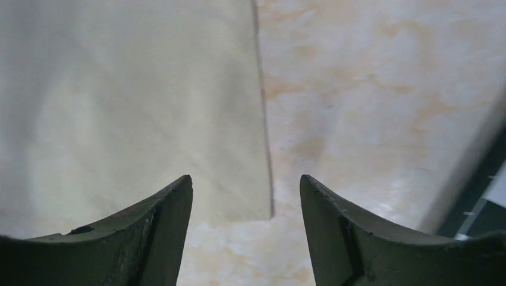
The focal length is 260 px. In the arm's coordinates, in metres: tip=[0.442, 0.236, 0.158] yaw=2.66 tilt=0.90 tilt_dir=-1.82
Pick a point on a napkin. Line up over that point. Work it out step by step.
Napkin: pixel (137, 107)
Going straight down, the gripper lands at: (283, 163)
Error right in the picture ≈ -0.191 m
Error up in the picture ≈ 0.067 m
Picture right, in the arm's axes = (cos(yaw), sin(yaw)) = (cos(2.66), sin(2.66)) = (-0.886, 0.463)
Picture up, in the arm's axes = (-sin(yaw), cos(yaw)) = (-0.463, -0.886)
Move = error right × picture right + error up × picture up = -0.191 × (-0.886, 0.463) + 0.067 × (-0.463, -0.886) = (0.138, -0.148) m
Goal = tip + move = (0.442, 0.236) + (0.138, -0.148) = (0.580, 0.088) m
Length of the move = √(0.138² + (-0.148)²) = 0.202 m
Lined up before the move (within 0.02 m)? 0.202 ≥ 0.02, so no
